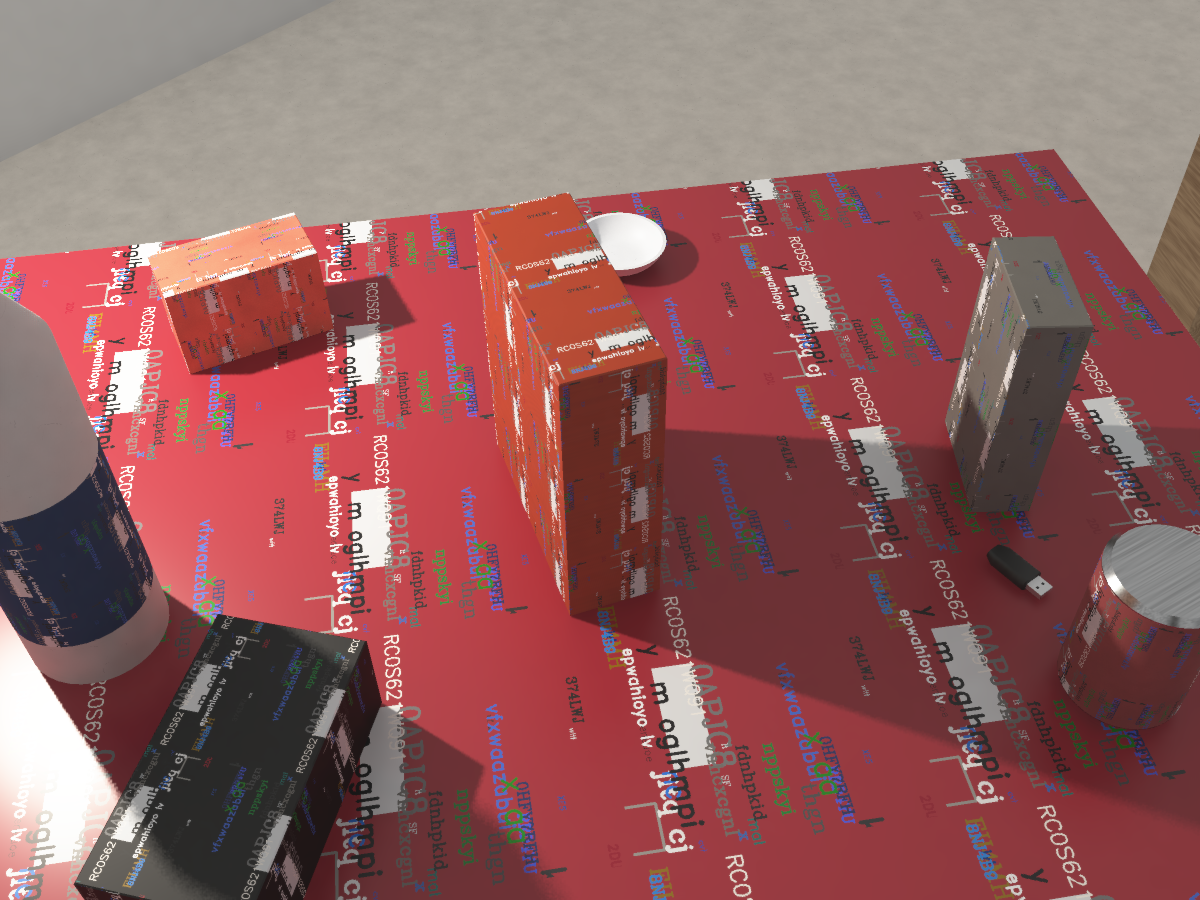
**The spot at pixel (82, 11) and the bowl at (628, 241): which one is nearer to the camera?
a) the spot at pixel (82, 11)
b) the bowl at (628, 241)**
b) the bowl at (628, 241)

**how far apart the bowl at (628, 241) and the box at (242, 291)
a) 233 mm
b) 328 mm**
b) 328 mm

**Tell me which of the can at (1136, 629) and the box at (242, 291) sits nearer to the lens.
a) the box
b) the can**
b) the can

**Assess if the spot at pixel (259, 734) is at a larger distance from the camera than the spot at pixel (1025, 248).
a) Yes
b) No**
b) No

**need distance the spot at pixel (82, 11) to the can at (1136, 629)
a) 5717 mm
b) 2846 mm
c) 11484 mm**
b) 2846 mm

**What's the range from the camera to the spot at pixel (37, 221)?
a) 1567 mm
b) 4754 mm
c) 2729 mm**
c) 2729 mm

